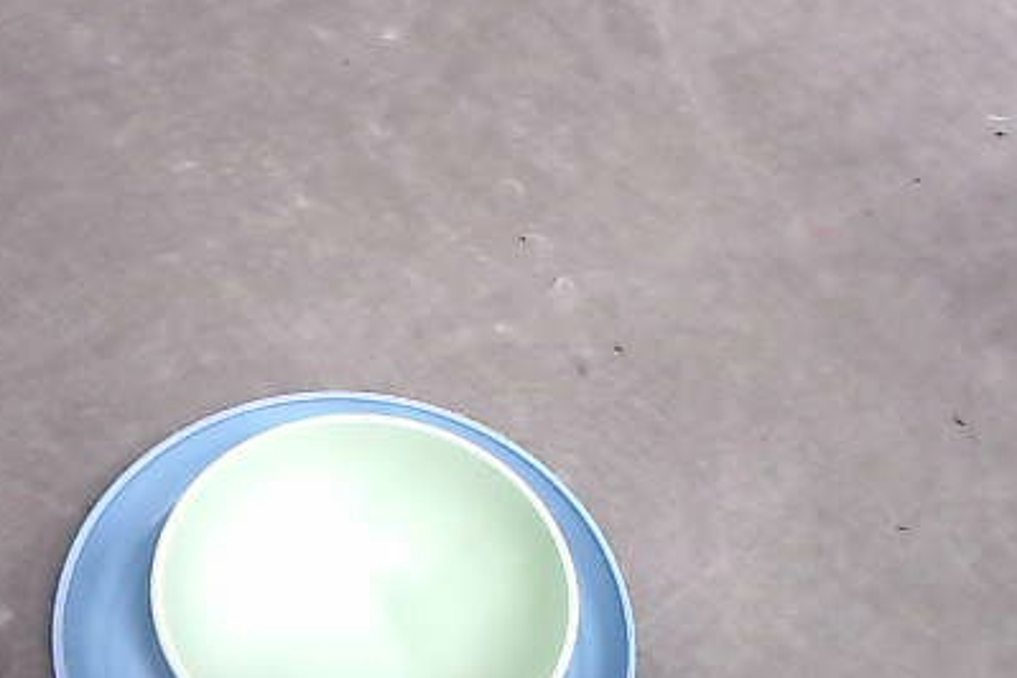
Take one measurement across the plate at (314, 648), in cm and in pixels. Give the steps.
Physical span ≈ 20.4 cm
Endpoints: (52, 648), (635, 648)
Apparent span = 635 - 52 = 583 px
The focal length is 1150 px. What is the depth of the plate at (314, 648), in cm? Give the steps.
Distance from the camera = focal length × physical span / apparent span = 1150 × 20.4 / 583 = 40.2 cm
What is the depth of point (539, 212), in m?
0.591
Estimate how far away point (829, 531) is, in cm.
49.3
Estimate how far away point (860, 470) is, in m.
0.518
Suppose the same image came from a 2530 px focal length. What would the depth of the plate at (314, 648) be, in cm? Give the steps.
Distance from the camera = focal length × physical span / apparent span = 2530 × 20.4 / 583 = 88.5 cm
